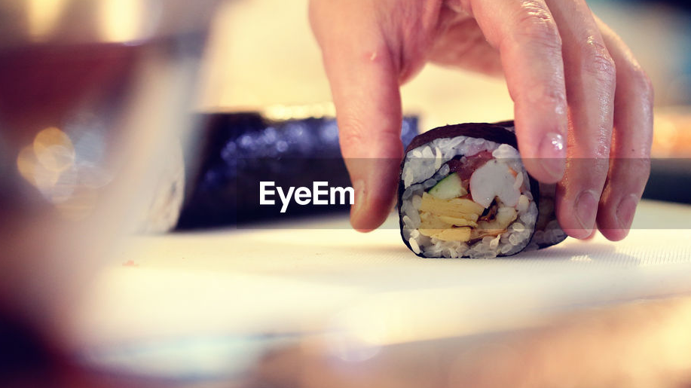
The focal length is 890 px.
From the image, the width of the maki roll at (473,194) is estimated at 1.8 in.
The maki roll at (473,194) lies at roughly 11.2 in from the camera.
